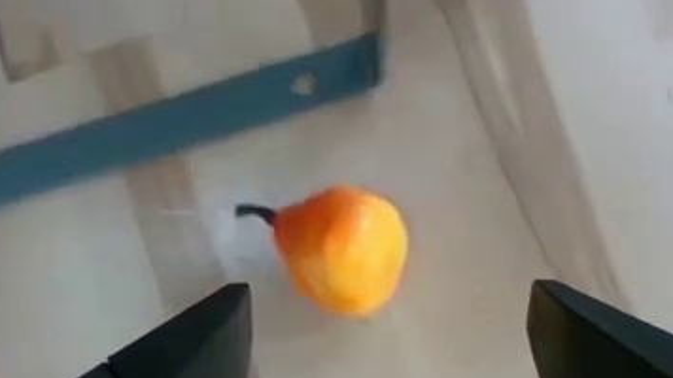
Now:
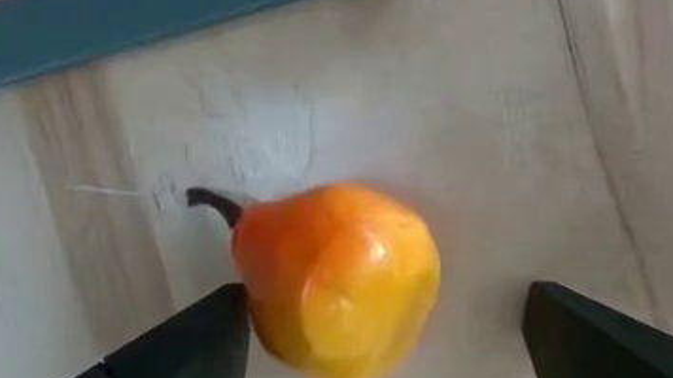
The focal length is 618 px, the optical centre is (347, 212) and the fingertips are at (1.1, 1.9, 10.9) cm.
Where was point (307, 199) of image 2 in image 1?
[320, 197]
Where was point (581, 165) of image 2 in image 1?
[491, 171]
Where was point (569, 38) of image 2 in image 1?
[476, 100]
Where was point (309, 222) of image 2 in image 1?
[322, 208]
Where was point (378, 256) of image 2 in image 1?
[367, 223]
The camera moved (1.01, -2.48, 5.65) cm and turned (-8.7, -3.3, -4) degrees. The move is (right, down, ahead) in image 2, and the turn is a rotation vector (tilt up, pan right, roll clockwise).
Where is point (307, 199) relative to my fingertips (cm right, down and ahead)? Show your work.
Same point in image 1: (320, 197)
Lens distortion: small
Corrected for the turn = (320, 197) rotated by (8.7, 3.3, 4) degrees = (360, 101)
Shift in y = 101 - 199 = -98 px
Pixels from centre = 101 - 212 = -111 px
Depth = (focal length × move down - pixels from centre × move ahead) / shift = (618 × (-2.48) - (-111) × 5.65) / (-98) = (-1532.64 - (-627.15)) / (-98) = -905.49 / (-98) = 9.2 cm
Right of the camera = (x - centre x) × depth / focal length = (307 - 347) × 9.2 / 618 = -0.6 cm
Down from the camera = (y - centre y) × depth / focal length = (199 - 212) × 9.2 / 618 = -0.2 cm
Offset = (right, down, depth) - fingertips = (-0.6, -0.2, 9.2) - (1.1, 1.9, 10.9) = (-1.7, -2.1, -1.7) cm
If I closed now, would that point be between the fingertips? no
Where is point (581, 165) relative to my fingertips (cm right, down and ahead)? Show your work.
Same point in image 1: (491, 171)
Lens distortion: small
Corrected for the turn = (491, 171) rotated by (8.7, 3.3, 4) degrees = (539, 86)
Shift in y = 86 - 165 = -79 px
Pixels from centre = 86 - 212 = -126 px
Depth = (focal length × move down - pixels from centre × move ahead) / shift = (618 × (-2.48) - (-126) × 5.65) / (-79) = (-1532.64 - (-711.9)) / (-79) = -820.74 / (-79) = 10.4 cm
Right of the camera = (x - centre x) × depth / focal length = (581 - 347) × 10.4 / 618 = 3.9 cm
Down from the camera = (y - centre y) × depth / focal length = (165 - 212) × 10.4 / 618 = -0.8 cm
Offset = (right, down, depth) - fingertips = (3.9, -0.8, 10.4) - (1.1, 1.9, 10.9) = (2.8, -2.7, -0.5) cm
If I closed now, would that point be between the fingertips? no
